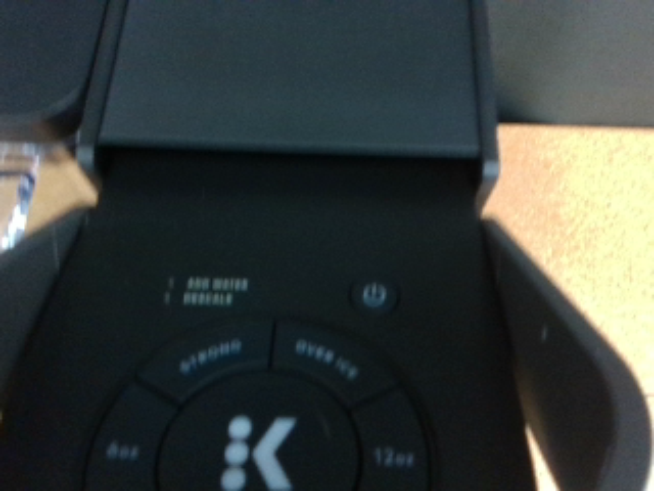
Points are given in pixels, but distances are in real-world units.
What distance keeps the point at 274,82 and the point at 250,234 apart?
0.177ft

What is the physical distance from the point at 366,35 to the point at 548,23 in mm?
291

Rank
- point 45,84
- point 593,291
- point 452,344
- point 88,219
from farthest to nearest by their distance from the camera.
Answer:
point 593,291, point 45,84, point 88,219, point 452,344

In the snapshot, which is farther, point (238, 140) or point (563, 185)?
point (563, 185)

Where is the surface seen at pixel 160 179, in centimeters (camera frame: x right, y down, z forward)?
(-4.9, -1.8, 17.3)

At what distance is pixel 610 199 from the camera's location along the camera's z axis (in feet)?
1.696

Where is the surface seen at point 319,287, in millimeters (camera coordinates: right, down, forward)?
(-4, 10, 150)

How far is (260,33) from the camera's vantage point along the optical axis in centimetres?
19.6

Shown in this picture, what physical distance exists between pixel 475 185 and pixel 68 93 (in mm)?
122

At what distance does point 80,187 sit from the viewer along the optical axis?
222 millimetres

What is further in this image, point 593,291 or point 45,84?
point 593,291

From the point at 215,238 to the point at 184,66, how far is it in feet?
0.205

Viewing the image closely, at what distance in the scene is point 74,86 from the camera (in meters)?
0.188

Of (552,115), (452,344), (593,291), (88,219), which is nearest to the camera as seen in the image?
(452,344)

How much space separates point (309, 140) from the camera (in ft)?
0.591

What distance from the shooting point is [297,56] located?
0.193 metres

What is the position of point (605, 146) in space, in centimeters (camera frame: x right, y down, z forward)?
(22.9, -8.4, 53.8)

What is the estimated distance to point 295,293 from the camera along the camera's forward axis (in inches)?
5.84

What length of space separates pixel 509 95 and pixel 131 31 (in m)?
0.395

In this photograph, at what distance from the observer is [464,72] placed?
19.1cm

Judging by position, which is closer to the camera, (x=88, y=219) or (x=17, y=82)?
(x=88, y=219)

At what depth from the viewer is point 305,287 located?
0.150 m

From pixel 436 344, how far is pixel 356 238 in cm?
3.6
